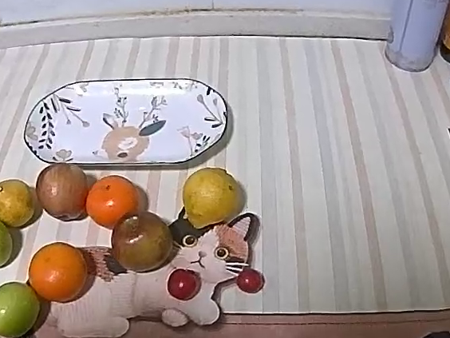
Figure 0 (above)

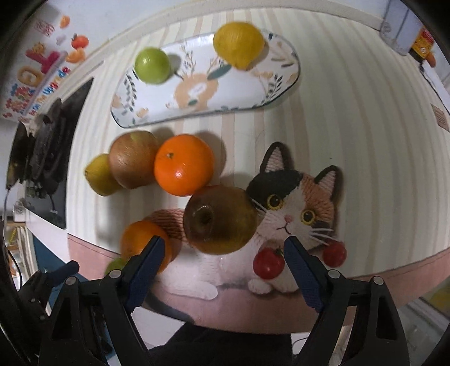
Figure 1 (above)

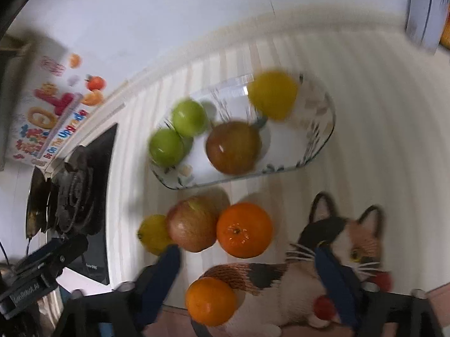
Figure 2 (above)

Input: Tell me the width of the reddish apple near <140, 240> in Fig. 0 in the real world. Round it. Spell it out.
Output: seven centimetres
